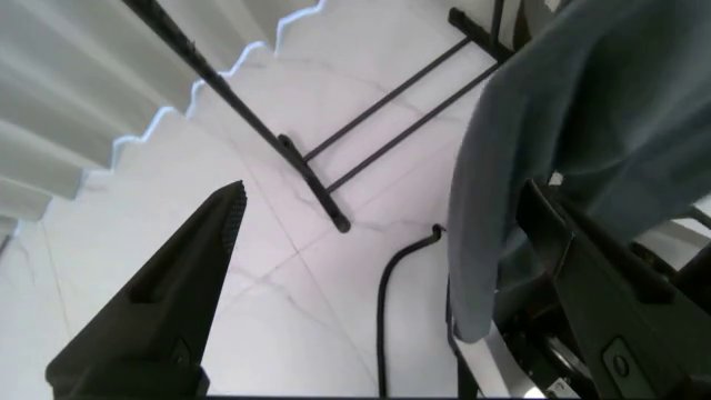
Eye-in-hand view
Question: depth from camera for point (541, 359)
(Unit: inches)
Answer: about 26.5 in

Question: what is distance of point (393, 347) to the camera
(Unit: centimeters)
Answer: about 93.6 cm

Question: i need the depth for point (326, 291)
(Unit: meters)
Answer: about 1.025 m

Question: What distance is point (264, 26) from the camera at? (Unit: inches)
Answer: about 51.4 in

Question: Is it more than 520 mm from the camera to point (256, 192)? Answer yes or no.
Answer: yes

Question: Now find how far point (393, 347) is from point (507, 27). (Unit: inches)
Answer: about 40.1 in

